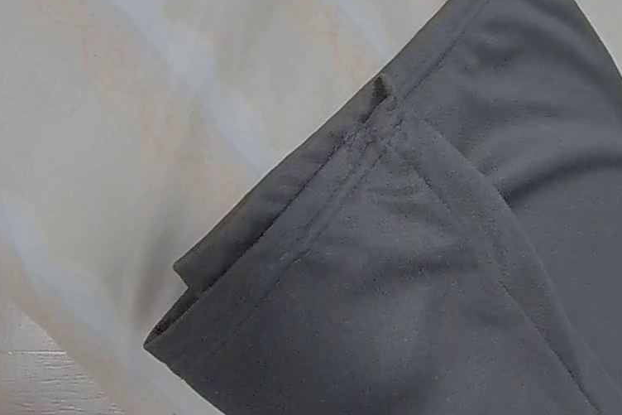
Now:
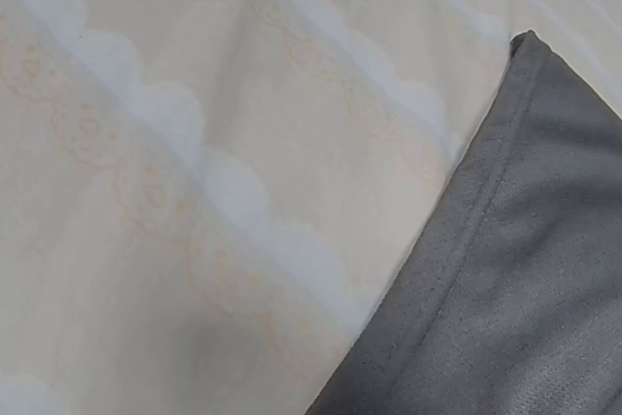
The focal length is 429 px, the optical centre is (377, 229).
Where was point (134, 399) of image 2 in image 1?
[249, 55]
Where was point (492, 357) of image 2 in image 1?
[470, 107]
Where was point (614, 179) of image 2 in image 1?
[566, 40]
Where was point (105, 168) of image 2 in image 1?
out of view
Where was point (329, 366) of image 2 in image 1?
[368, 75]
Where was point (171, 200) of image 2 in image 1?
out of view
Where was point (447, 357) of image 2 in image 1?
[442, 94]
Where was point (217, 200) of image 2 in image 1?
out of view
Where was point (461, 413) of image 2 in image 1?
[448, 130]
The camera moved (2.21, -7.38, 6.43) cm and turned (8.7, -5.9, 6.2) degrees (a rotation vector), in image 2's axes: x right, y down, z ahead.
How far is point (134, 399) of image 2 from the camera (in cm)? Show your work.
Match in image 1: (249, 55)
Lens distortion: too large to triangulate
Depth by eye: about 8.8 cm
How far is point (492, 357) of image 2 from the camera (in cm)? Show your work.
Match in image 1: (470, 107)
Lens distortion: small
With the camera's turn undone = (470, 107) rotated by (-8.7, 5.9, -6.2) degrees = (503, 161)
Shift in y = 161 - 357 = -196 px
Pixels from centre = 161 - 229 = -68 px
Depth = (focal length * move down - pixels from centre * move ahead) / shift = (429 * (-7.38) - (-68) * 6.43) / (-196) = (-3166.02 - (-437.24)) / (-196) = -2728.78 / (-196) = 13.9 cm
